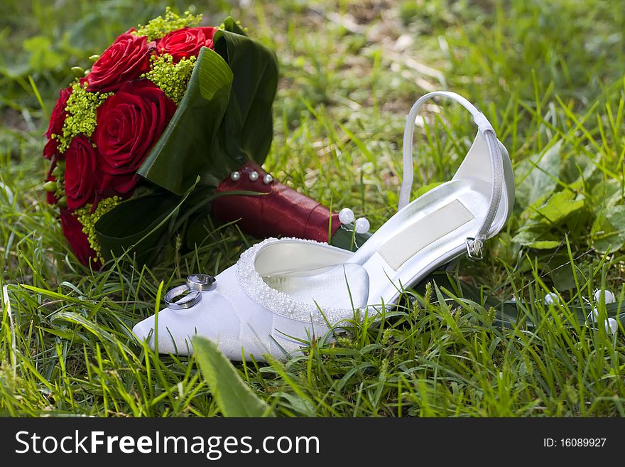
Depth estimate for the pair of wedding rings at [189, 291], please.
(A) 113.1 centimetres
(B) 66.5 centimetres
(B)
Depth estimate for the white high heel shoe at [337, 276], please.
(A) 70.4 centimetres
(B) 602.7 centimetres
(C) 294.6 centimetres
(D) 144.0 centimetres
(A)
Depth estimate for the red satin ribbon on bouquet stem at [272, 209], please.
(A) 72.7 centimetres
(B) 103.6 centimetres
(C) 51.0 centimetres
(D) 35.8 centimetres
(A)
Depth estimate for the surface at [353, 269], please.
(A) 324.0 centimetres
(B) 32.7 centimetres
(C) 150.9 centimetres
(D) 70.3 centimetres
(D)
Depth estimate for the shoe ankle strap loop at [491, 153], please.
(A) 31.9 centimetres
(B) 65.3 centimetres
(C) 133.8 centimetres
(B)
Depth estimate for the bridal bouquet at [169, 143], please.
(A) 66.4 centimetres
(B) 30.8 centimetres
(A)
